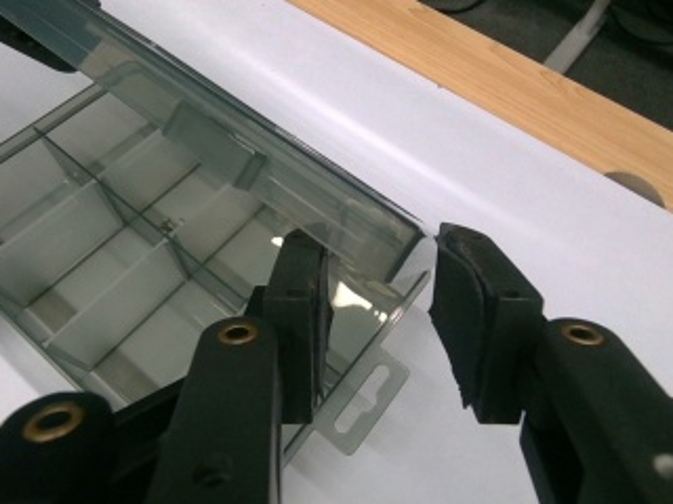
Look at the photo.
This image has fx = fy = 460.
Question: What's the depth of the spot at <198, 51> in this frame?
(1) 0.220 m (2) 0.454 m (3) 0.316 m (4) 0.654 m
Answer: (3) 0.316 m

Question: What's the camera depth reading for the box at <59, 242>?
(1) 0.069 m (2) 0.149 m (3) 0.101 m (4) 0.219 m
Answer: (4) 0.219 m

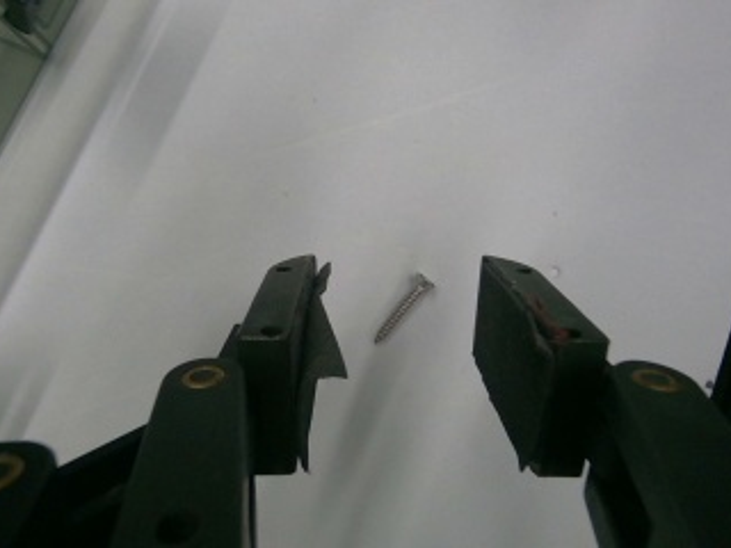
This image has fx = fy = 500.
Question: What's the depth of the small silver screw at <405, 309> in this frame?
(1) 0.149 m (2) 0.049 m (3) 0.258 m (4) 0.086 m
Answer: (1) 0.149 m

Question: What's the camera depth reading for the spot at <76, 268>?
(1) 0.074 m (2) 0.145 m
Answer: (2) 0.145 m

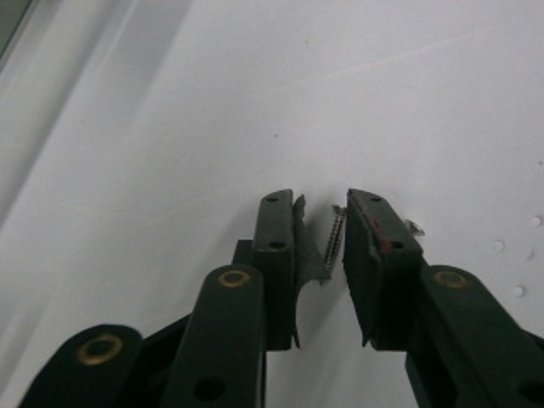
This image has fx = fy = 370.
Question: What's the depth of the spot at <480, 31> in this frame?
(1) 0.115 m (2) 0.229 m
Answer: (1) 0.115 m

Question: What's the camera depth reading for the small silver screw at <337, 237>?
(1) 0.380 m (2) 0.107 m (3) 0.202 m
Answer: (2) 0.107 m

